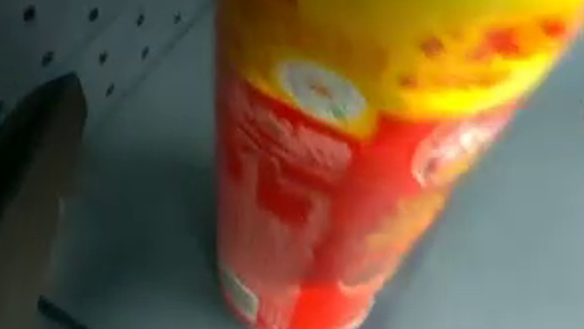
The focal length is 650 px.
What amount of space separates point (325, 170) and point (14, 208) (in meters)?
0.055

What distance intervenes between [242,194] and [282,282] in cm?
4.4

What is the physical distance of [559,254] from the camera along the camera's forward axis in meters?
0.284

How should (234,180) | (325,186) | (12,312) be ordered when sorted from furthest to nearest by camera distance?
(234,180)
(325,186)
(12,312)

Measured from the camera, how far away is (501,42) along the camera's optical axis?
86mm

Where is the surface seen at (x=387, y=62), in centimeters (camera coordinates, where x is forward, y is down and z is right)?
(9.1, -1.4, 1.3)

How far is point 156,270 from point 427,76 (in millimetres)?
198

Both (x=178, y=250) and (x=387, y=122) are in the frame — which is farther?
(x=178, y=250)

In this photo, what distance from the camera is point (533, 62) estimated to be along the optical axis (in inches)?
3.78

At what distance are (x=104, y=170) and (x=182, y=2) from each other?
0.087 m

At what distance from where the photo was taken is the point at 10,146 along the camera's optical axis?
0.102 metres

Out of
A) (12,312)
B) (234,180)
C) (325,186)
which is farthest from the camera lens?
(234,180)

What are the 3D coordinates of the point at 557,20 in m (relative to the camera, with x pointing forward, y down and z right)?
(0.086, -0.019, 0.035)

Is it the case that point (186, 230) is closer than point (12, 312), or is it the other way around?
point (12, 312)

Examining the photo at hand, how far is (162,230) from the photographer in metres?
0.276

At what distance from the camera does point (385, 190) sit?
0.420 feet

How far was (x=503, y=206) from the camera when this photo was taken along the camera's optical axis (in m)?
0.293

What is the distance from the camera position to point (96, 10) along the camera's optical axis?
0.251 metres

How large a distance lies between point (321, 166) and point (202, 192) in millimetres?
169

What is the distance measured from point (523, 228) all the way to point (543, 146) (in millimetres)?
45

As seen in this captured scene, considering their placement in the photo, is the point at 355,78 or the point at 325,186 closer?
the point at 355,78

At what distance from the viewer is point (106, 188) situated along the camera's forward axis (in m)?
0.282

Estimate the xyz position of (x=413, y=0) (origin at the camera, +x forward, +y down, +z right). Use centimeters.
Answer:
(7.9, -2.0, 1.5)
